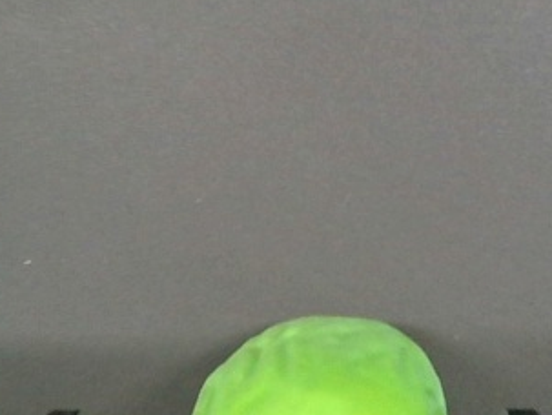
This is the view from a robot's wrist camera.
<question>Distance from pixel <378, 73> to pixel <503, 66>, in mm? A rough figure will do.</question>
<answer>Close to 35 mm.</answer>
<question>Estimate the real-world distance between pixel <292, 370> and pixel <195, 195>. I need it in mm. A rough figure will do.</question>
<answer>Roughly 67 mm in a straight line.</answer>
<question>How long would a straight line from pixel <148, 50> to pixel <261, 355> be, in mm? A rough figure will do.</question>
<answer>I get 92 mm.</answer>
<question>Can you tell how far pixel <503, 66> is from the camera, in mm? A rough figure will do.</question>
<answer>Maybe 189 mm.</answer>
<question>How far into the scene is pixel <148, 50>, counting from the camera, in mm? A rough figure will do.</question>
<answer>About 198 mm from the camera.</answer>
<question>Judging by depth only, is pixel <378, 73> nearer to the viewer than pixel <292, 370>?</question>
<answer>Nope.</answer>
